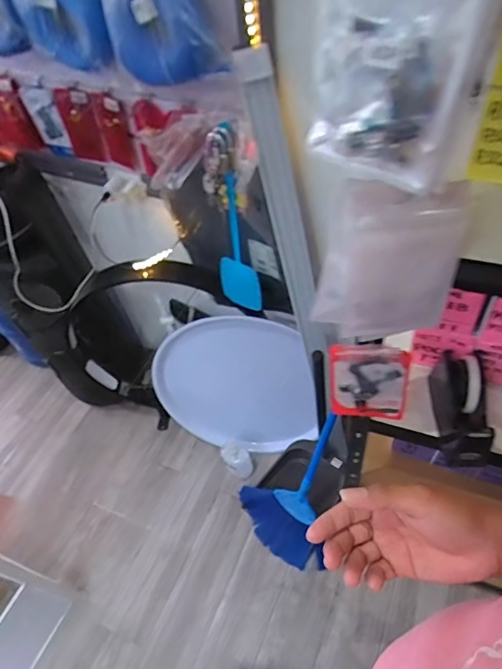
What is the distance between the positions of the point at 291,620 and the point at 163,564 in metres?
0.414

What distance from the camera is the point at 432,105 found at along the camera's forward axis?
0.286 m

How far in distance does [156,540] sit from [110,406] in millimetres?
534

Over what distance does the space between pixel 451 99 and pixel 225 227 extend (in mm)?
773

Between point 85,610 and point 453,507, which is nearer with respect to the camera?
point 453,507

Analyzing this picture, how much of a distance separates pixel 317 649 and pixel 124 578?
59.0cm

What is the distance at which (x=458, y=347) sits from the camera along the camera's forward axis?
690 millimetres

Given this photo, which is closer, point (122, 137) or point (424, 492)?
point (424, 492)

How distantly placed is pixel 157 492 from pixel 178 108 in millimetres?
1126

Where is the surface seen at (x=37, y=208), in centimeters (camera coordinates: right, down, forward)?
(-49.1, -28.7, 111.7)

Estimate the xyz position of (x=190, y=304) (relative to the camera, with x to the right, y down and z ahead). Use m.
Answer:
(-0.187, -0.091, 1.469)

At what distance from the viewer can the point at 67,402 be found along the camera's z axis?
172.3 centimetres

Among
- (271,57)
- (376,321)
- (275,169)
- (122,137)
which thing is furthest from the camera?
(122,137)

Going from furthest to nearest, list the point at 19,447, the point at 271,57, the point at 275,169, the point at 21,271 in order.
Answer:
the point at 19,447, the point at 21,271, the point at 275,169, the point at 271,57

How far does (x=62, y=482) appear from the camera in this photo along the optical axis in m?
1.528

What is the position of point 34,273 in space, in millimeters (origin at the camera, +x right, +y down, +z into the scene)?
(-534, -148, 1190)

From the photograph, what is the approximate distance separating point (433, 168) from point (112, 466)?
1.510 m

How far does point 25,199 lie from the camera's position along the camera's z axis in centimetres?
108.1

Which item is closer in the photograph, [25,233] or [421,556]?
[421,556]

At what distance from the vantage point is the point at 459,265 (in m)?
0.427

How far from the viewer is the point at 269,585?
4.254ft

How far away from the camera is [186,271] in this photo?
1.206 m

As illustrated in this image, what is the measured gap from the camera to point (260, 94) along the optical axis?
30.65 inches
